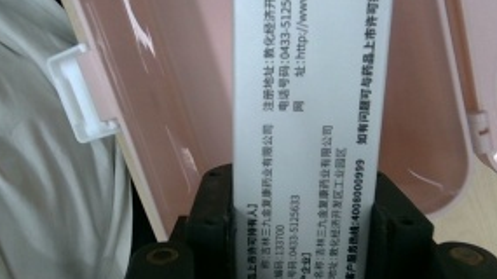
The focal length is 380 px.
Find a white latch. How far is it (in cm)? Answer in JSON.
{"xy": [89, 126], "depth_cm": 19.8}
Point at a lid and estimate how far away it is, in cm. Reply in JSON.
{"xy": [149, 9], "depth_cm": 28.6}
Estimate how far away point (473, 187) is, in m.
0.32
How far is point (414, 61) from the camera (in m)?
0.20
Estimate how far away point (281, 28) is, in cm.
7.4
